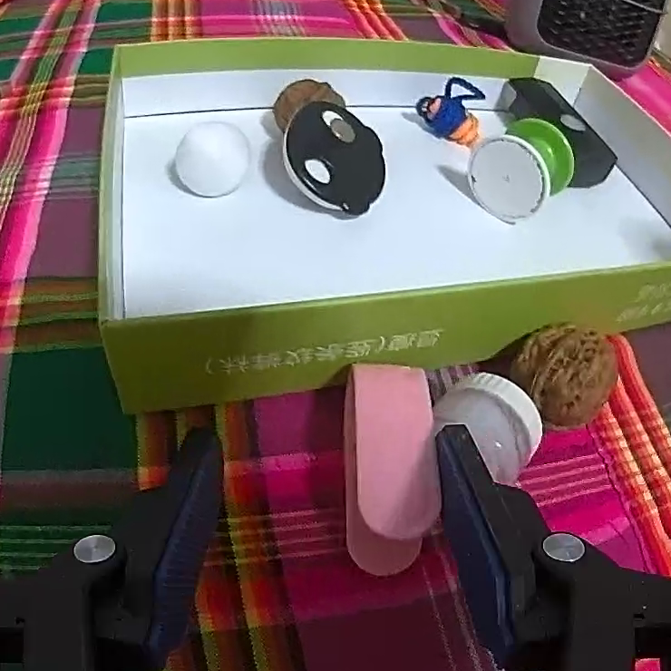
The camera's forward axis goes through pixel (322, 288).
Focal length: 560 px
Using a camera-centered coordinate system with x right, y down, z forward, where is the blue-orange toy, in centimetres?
(5.2, -7.8, 23.0)

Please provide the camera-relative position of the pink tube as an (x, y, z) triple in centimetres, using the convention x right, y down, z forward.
(1.2, 3.8, 11.0)

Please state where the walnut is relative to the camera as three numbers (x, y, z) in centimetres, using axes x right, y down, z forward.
(6.1, 1.9, 13.3)

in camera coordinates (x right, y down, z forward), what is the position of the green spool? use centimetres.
(6.9, -4.6, 18.9)

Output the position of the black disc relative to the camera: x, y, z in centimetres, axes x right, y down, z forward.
(0.2, -4.7, 18.7)

